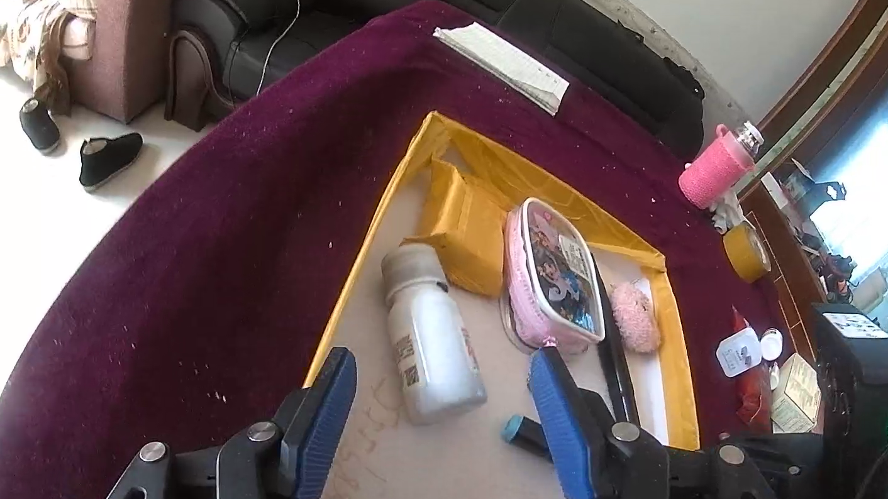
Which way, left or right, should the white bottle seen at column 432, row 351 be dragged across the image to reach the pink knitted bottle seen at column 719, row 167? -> Right
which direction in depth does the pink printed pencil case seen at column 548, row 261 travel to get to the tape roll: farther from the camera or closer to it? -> Farther
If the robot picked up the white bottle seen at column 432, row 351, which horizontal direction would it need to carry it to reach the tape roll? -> Right
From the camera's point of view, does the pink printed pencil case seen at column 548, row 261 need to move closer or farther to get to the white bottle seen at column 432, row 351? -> Closer
